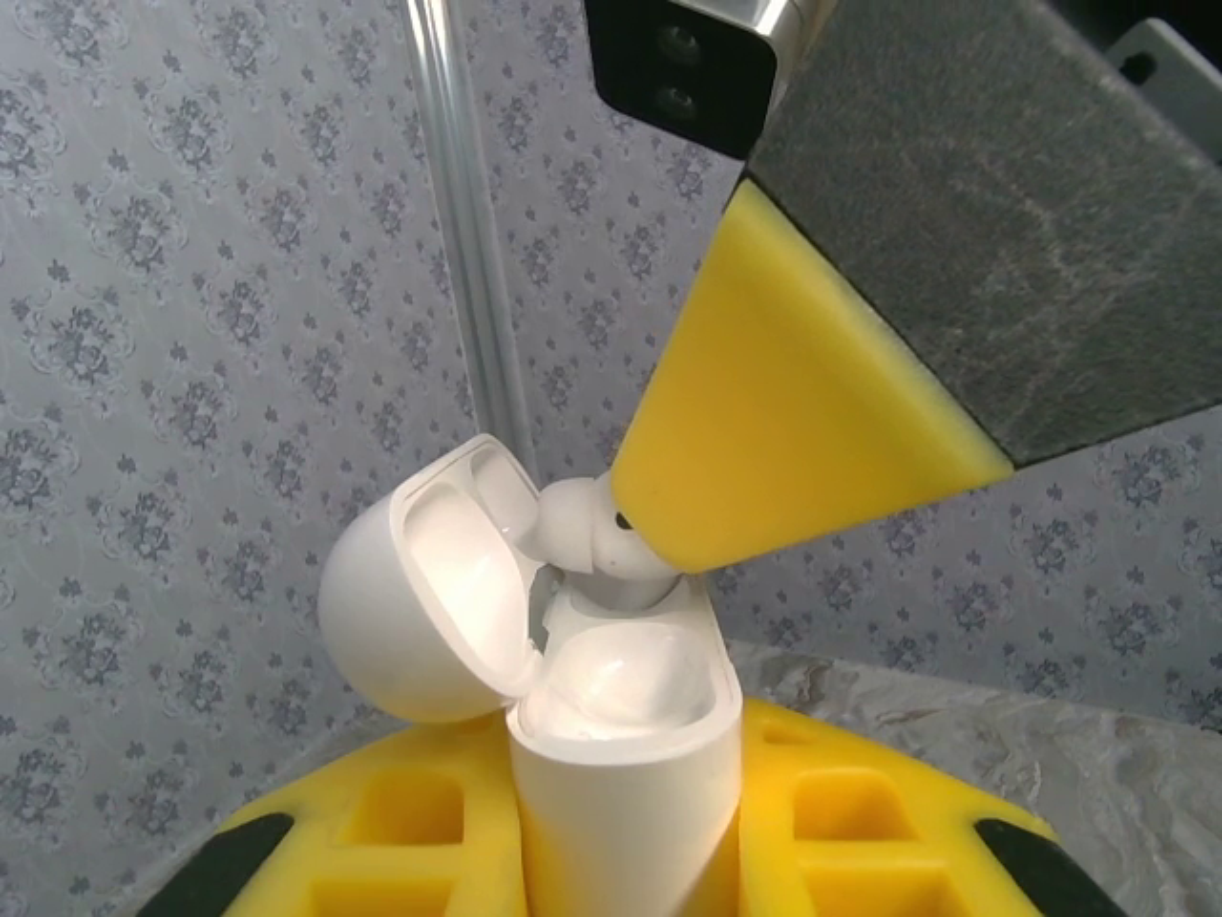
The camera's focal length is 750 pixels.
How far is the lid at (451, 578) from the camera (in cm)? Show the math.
Actual span ≈ 2.0 cm
Edges: (323, 578), (531, 578)
Apparent span = 531 - 323 = 208 px
Depth = focal length · actual span / apparent span = 750 · 2.0 / 208 = 7.2 cm
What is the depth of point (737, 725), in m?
0.062
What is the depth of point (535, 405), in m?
0.830
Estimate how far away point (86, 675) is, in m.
0.492
